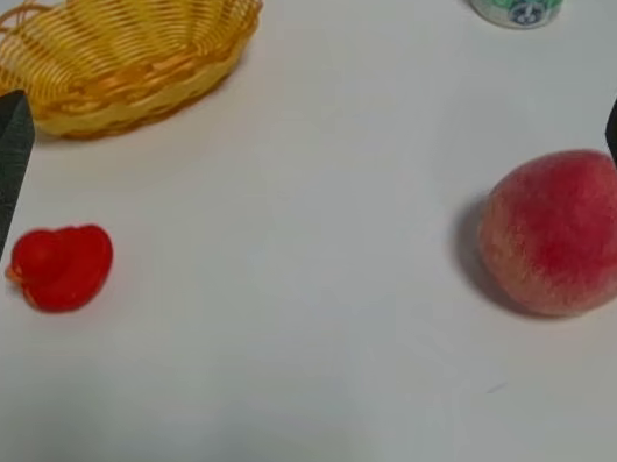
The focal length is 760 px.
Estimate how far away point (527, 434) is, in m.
0.329
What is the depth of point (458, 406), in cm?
33.9
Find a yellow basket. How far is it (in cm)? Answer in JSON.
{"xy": [120, 50], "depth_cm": 48.7}
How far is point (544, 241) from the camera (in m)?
0.328
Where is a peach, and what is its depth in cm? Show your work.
Position in the image: (559, 233)
Edge pixels: (532, 160), (582, 312)
Size in pixels = √((582 − 532)² + (312 − 160)²) = 160 px
Real size ≈ 7.1 cm
Depth = focal length × real size / size in pixels = 760 × 7.1 / 160 = 33.7 cm
